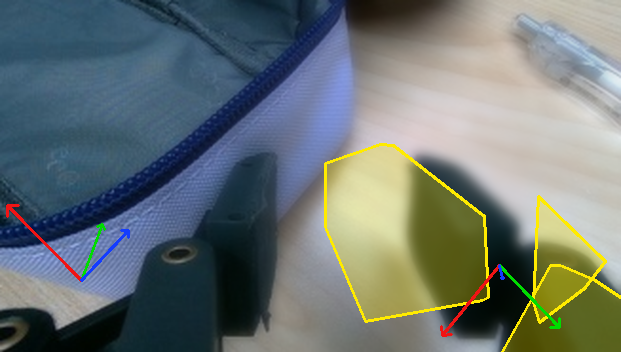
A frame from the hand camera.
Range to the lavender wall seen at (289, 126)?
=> approx. 9.4 cm
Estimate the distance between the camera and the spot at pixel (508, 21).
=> approx. 16.7 cm
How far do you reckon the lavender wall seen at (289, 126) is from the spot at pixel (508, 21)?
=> approx. 12.3 cm
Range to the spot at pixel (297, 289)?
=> approx. 11.4 cm
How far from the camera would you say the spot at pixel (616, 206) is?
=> approx. 12.3 cm
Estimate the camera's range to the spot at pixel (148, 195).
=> approx. 7.2 cm
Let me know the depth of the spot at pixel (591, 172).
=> approx. 12.9 cm
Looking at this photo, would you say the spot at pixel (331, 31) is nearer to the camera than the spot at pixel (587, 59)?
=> yes
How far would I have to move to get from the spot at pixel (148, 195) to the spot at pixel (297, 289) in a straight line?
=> approx. 5.7 cm
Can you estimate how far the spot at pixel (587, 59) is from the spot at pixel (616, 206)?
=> approx. 5.3 cm
